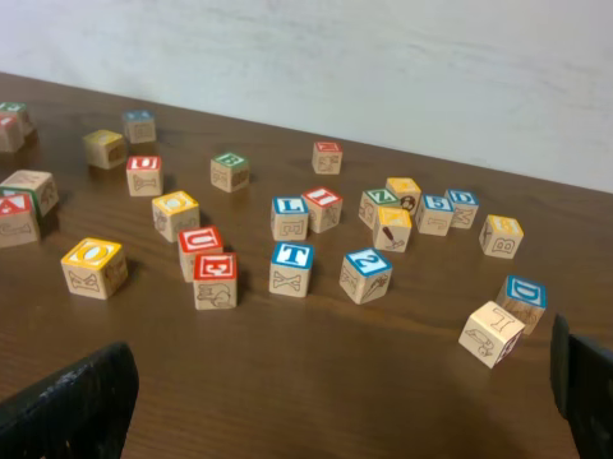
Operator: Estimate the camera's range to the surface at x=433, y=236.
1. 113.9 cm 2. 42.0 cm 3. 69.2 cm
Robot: 2.
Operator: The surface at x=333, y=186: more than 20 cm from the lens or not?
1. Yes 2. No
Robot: 1.
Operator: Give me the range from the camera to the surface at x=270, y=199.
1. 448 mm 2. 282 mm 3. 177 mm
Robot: 1.
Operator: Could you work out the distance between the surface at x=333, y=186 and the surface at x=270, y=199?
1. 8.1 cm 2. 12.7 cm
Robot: 1.
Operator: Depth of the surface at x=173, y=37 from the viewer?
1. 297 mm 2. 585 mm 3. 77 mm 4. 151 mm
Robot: 2.
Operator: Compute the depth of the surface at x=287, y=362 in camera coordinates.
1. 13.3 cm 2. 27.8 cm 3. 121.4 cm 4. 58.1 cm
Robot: 2.
